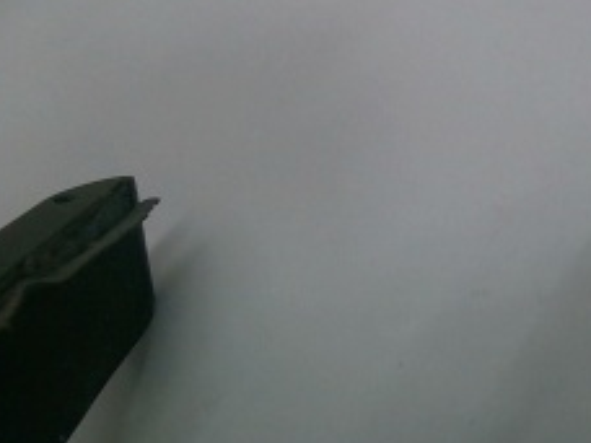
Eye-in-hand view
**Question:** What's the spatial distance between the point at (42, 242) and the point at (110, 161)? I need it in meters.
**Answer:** 0.044 m

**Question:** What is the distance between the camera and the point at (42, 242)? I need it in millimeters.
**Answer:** 71 mm

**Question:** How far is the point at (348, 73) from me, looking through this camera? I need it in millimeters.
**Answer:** 113 mm

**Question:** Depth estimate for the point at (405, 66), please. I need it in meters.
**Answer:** 0.112 m

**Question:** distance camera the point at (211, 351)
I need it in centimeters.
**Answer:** 9.7 cm

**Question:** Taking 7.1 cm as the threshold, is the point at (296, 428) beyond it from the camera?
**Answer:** yes

